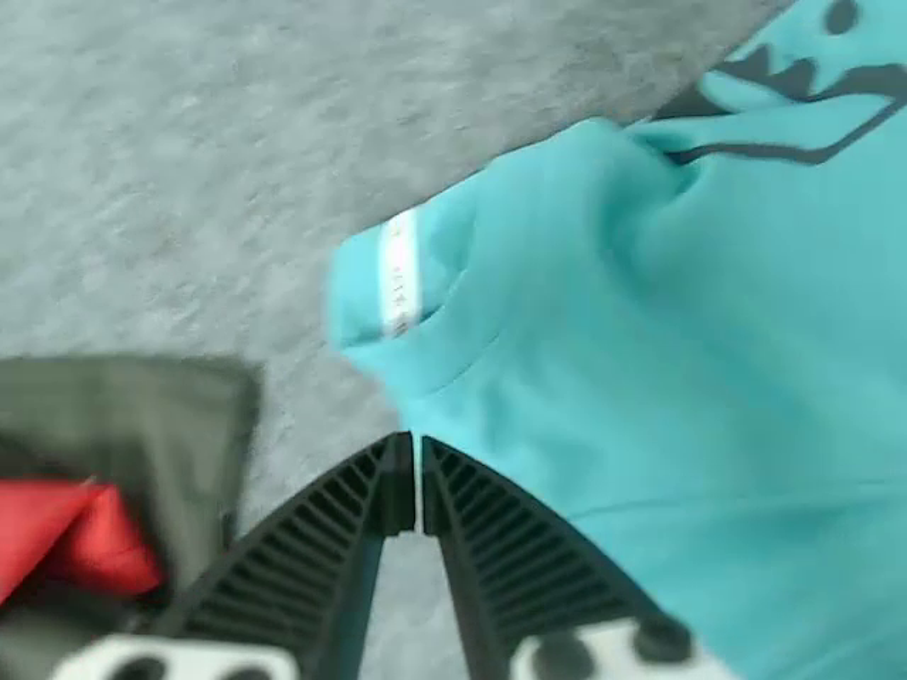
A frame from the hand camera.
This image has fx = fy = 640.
[request] Tell me how wide the white tag located at (403, 278) is.
[reply] 0.5 inches
[request] The white tag located at (403, 278): how long?
[reply] 1.5 inches
[request] Work out how far the white tag located at (403, 278) is from the camera's viewpoint.
[reply] 8.0 inches
